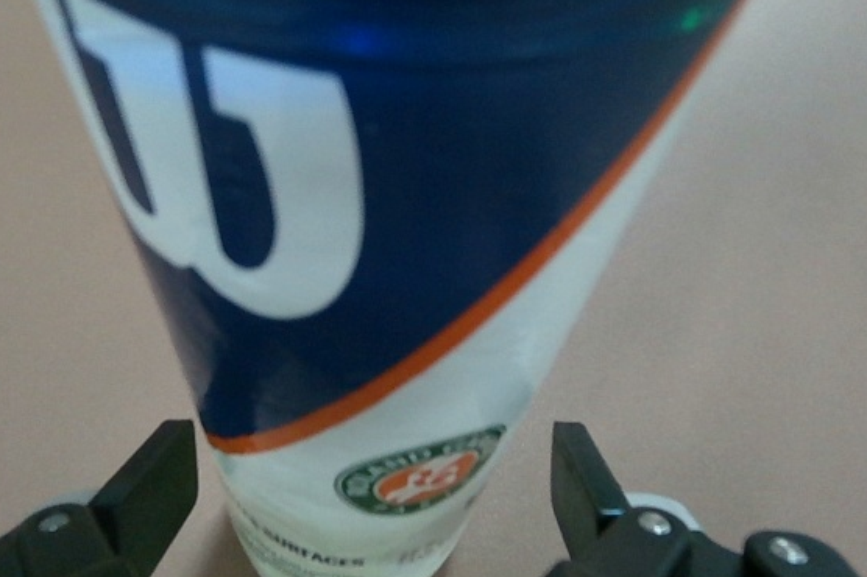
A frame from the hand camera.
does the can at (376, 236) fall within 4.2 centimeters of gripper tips no
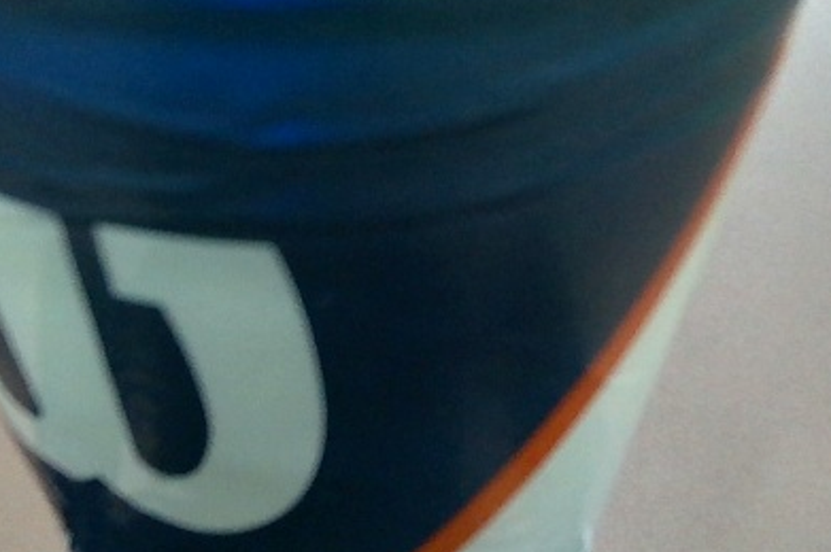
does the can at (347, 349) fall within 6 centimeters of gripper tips no
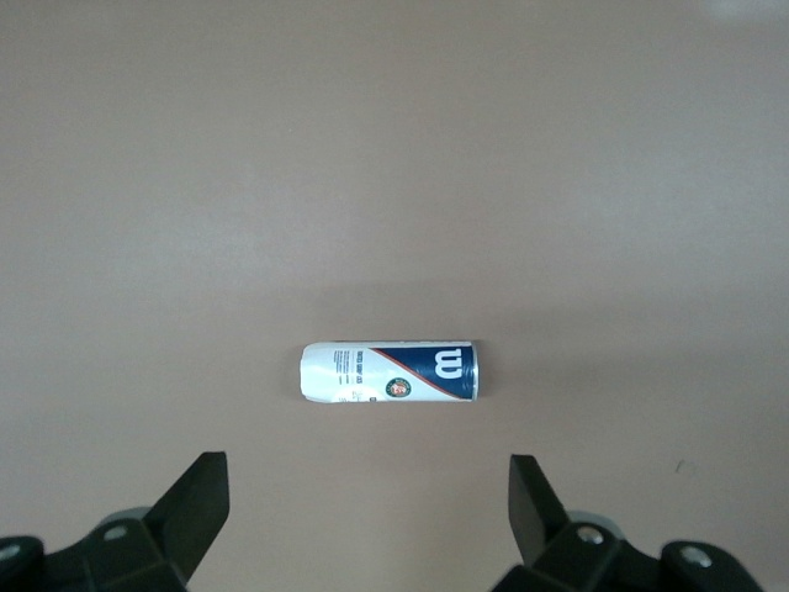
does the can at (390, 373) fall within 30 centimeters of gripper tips no
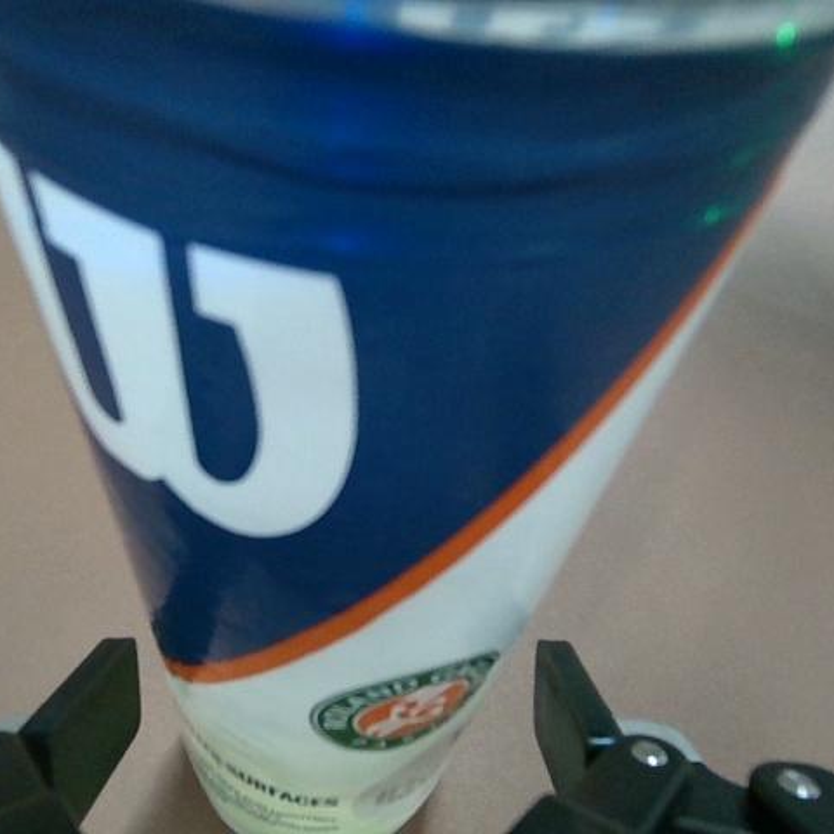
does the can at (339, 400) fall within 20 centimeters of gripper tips yes
